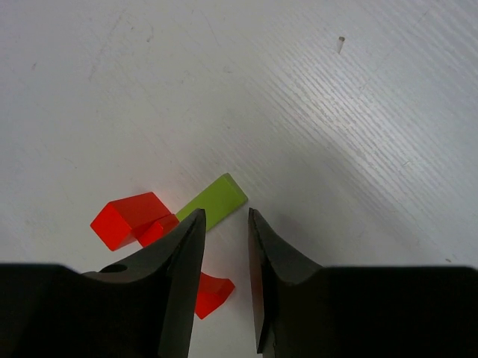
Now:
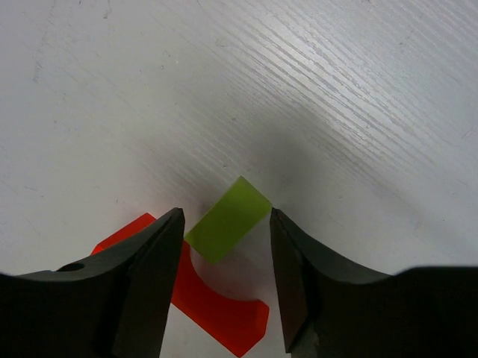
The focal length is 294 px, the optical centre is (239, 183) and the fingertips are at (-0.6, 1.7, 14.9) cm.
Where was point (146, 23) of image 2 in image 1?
[176, 48]
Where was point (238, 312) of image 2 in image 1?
[207, 284]
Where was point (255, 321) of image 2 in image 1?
[218, 293]
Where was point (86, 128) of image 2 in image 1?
[119, 119]
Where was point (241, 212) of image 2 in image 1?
[221, 201]
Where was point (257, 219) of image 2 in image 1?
[232, 210]
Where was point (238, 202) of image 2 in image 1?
[220, 193]
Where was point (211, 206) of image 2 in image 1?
[200, 193]
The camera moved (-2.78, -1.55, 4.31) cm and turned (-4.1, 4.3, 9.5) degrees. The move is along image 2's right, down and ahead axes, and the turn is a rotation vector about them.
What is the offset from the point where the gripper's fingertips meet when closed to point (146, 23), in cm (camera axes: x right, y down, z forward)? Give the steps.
Match in image 1: (176, 48)
Lens distortion: small
Without the rotation = (176, 48) rotated by (4.1, -4.3, -9.5) degrees = (125, 33)
Parallax in x = 125 - 146 = -21 px
Pixels from centre = 125 - 239 = -114 px
Depth = (focal length * move right - pixels from centre * move ahead) / parallax = (294 * (-2.78) - (-114) * 4.31) / (-21) = (-817.32 - (-491.34)) / (-21) = -325.98 / (-21) = 15.5 cm
Right of the camera: about -5.0 cm
Down from the camera: about -8.6 cm
From the fingertips = (right, down, depth) - fingertips = (-5.0, -8.6, 15.5) - (-0.6, 1.7, 14.9) = (-4.4, -10.3, 0.6) cm
Would the fingertips close on that exact spot? no
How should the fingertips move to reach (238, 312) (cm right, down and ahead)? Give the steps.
Match in image 1: (207, 284)
Lens distortion: small
Without the rotation = (207, 284) rotated by (4.1, -4.3, -9.5) degrees = (201, 267)
Parallax in y = 267 - 312 = -45 px
Pixels from centre = 267 - 183 = 84 px
Depth = (focal length * move down - pixels from centre * move ahead) / parallax = (294 * (-1.55) - 84 * 4.31) / (-45) = (-455.7 - 362.04) / (-45) = -817.74 / (-45) = 18.2 cm
Right of the camera = (x - centre x) * depth / focal length = (238 - 239) * 18.2 / 294 = -0.1 cm
Down from the camera = (y - centre y) * depth / focal length = (312 - 183) * 18.2 / 294 = 8.0 cm
From the fingertips = (right, down, depth) - fingertips = (-0.1, 8.0, 18.2) - (-0.6, 1.7, 14.9) = (0.5, 6.3, 3.3) cm
Would the fingertips close on that exact spot? no
